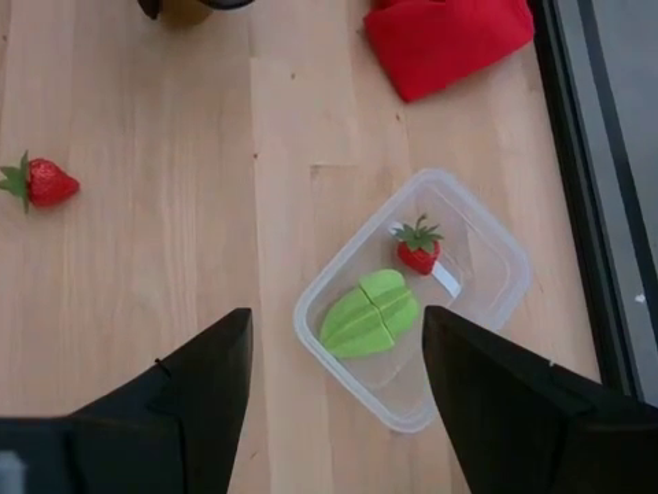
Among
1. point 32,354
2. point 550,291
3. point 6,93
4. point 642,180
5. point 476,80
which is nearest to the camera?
point 32,354

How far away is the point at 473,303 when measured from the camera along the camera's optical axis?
383 millimetres

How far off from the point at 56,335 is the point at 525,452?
30.8cm

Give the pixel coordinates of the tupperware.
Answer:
(418, 297)

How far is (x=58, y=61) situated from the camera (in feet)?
1.08

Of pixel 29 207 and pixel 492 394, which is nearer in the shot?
pixel 492 394

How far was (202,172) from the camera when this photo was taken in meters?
0.34

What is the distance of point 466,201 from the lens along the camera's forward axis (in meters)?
0.40

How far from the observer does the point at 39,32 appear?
32.9cm

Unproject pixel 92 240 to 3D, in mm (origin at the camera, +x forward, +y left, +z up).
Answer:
(307, 171, 4)

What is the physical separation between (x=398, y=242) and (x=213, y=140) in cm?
17.3

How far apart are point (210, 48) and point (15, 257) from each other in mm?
226

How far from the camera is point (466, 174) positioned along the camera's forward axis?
0.42m

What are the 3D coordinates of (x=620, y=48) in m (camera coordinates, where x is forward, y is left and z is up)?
(1.757, -1.093, 0.747)

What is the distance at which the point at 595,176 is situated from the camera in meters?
0.44

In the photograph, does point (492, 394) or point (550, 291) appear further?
point (550, 291)

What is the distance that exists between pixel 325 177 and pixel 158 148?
13.7 cm

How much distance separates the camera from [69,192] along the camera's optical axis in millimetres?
301
